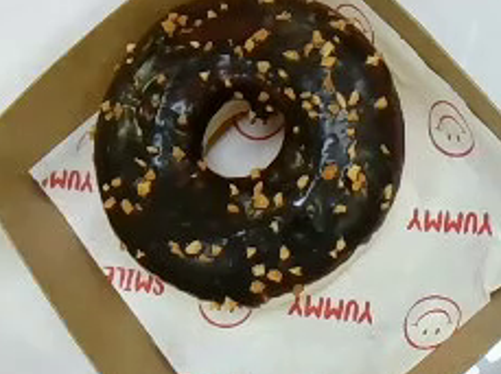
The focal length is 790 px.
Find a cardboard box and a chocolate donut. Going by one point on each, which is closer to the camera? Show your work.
Cardboard box: at (62, 99), depth ≈ 24.5 cm
Chocolate donut: at (250, 237), depth ≈ 21.2 cm
Compare the depths: 21.2 < 24.5
Closer: chocolate donut
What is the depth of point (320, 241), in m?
0.211
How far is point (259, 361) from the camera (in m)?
0.239
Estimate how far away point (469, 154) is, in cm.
23.5
